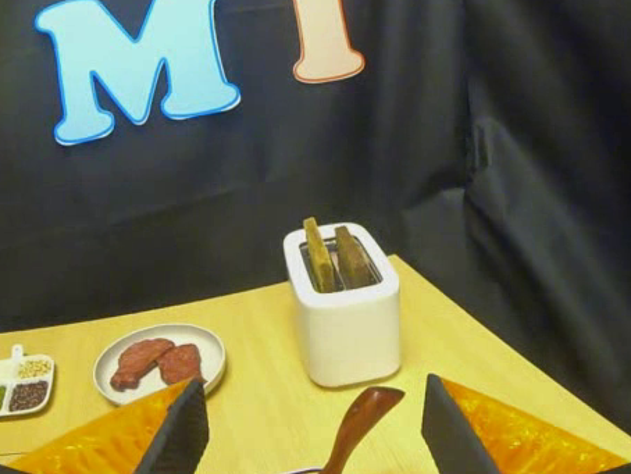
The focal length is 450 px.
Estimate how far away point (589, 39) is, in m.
0.725
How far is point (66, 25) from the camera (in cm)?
68.9
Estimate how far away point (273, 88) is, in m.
0.887
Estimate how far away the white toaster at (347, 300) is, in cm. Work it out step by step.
True size ≈ 11.7 cm
Opposite edges: (296, 309), (400, 291)
Size in pixels = sqrt((400 - 296)^2 + (309 - 291)^2) = 106 px
Depth = focal length * true size / size in pixels = 450 * 11.7 / 106 = 49.7 cm
